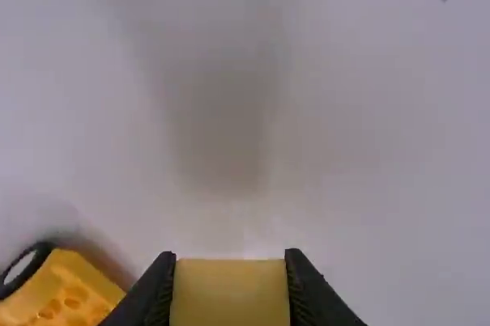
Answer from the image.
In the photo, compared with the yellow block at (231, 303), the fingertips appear higher.
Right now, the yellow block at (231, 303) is 1.3 centimeters from the gripper tips.
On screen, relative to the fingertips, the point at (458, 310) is lower.
